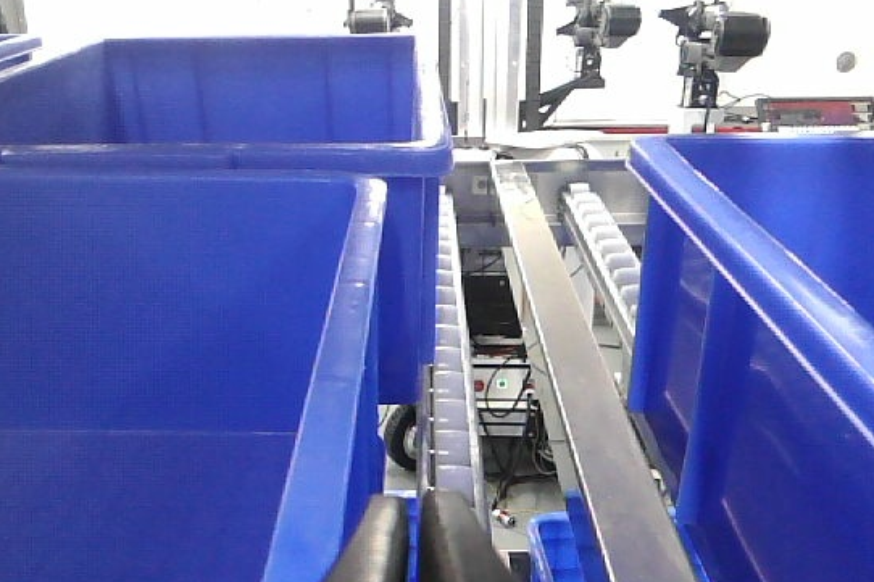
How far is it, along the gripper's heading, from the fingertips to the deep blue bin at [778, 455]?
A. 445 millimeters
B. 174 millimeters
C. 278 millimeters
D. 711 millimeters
B. 174 millimeters
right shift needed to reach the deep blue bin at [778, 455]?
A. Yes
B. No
A. Yes
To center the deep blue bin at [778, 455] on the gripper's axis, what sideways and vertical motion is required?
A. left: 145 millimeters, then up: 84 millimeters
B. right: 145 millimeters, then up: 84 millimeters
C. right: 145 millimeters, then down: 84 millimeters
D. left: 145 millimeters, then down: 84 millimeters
C. right: 145 millimeters, then down: 84 millimeters
